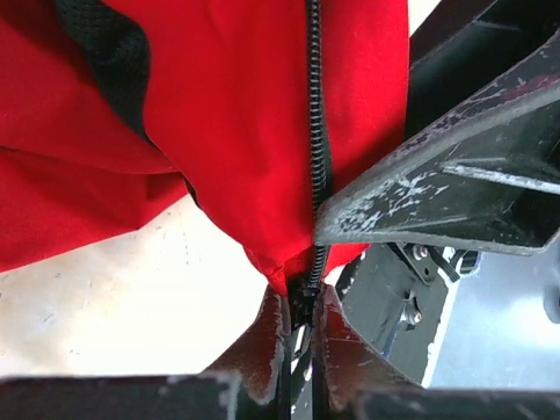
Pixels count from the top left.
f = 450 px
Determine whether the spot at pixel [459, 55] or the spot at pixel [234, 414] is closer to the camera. spot at pixel [234, 414]
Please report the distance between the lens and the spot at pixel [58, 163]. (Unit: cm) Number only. 18.3
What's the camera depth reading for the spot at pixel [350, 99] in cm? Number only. 9.8
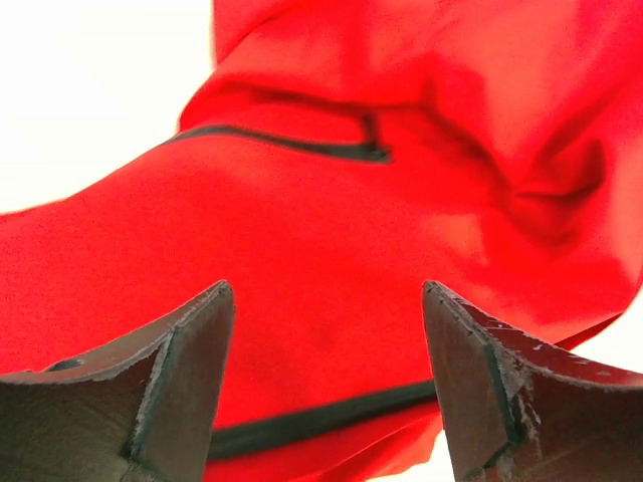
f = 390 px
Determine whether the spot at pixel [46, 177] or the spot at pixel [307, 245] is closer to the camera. spot at pixel [307, 245]
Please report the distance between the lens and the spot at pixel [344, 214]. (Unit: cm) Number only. 19.8
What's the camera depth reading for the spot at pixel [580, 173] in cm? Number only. 21.8
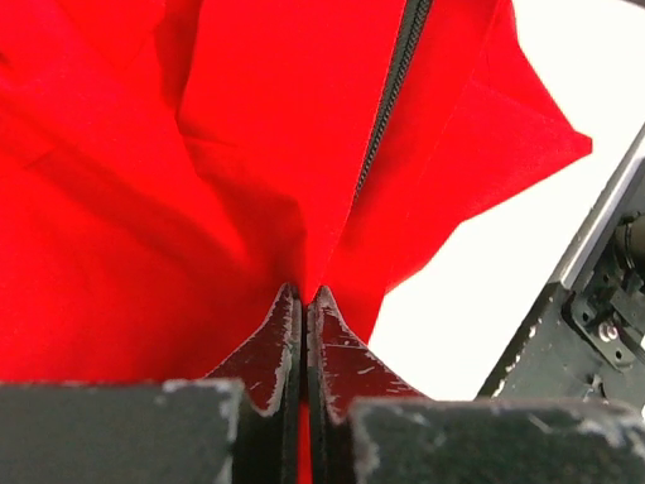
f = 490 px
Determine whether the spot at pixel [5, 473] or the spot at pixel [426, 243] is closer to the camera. spot at pixel [5, 473]
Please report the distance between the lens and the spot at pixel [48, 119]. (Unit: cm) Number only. 16.1
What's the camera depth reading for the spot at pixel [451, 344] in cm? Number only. 32.1
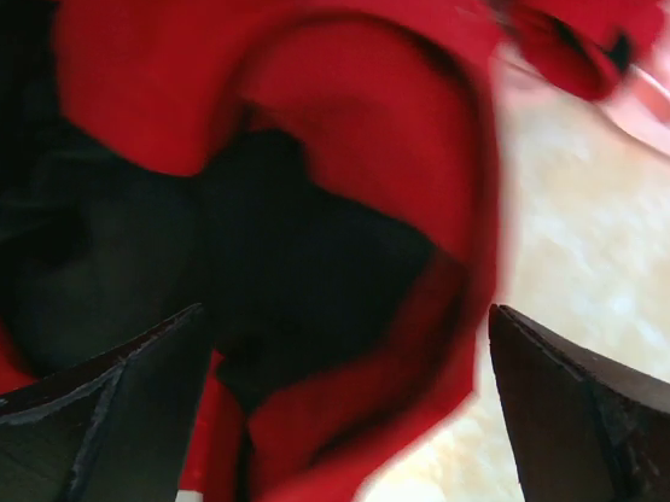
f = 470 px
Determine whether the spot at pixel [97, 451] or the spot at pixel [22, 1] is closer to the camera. spot at pixel [97, 451]
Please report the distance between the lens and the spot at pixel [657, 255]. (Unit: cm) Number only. 32.5
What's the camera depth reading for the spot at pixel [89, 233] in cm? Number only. 22.3
